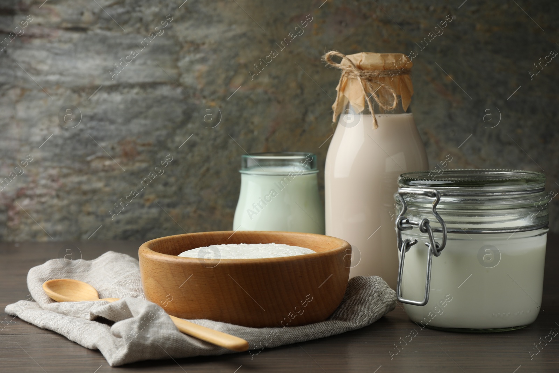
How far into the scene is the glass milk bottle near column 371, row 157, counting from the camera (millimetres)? ~675 mm.
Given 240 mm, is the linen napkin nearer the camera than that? No.
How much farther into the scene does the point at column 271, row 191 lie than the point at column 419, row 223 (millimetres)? ~143 mm.
